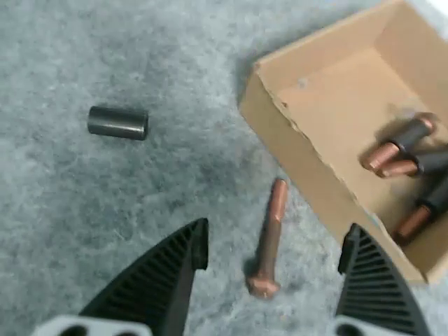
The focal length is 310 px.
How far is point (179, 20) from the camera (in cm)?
26.3
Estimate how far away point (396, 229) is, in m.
0.224
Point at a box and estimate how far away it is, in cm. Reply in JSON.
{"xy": [335, 104], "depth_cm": 26.9}
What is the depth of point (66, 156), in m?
0.198
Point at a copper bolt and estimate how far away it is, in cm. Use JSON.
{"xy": [269, 238], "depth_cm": 20.4}
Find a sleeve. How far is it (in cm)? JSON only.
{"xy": [118, 122], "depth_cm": 20.1}
